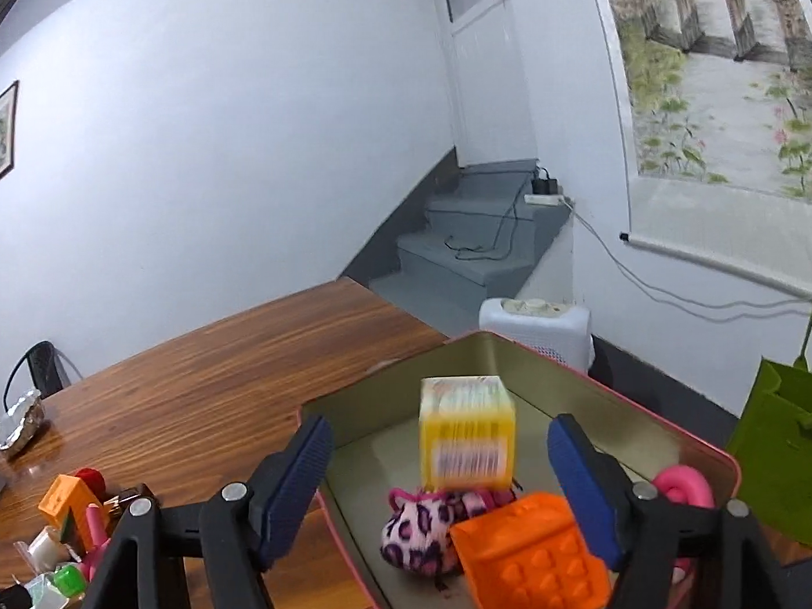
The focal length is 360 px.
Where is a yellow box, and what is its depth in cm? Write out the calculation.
Location: (466, 434)
Opposite edges: (419, 433), (516, 432)
Span in the image = sqrt((516 - 419)**2 + (433 - 432)**2) = 97 px
Physical span ~ 4.5 cm
Depth = focal length * physical span / span in the image = 360 * 4.5 / 97 = 16.7 cm
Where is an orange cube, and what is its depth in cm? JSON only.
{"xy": [527, 561], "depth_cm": 11.9}
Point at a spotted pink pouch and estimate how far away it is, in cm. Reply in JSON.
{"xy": [422, 533], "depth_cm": 15.2}
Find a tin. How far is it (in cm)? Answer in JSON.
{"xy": [620, 399], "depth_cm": 20.5}
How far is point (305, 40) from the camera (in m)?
1.343
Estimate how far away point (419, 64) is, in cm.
165.3
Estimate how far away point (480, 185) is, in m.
1.824
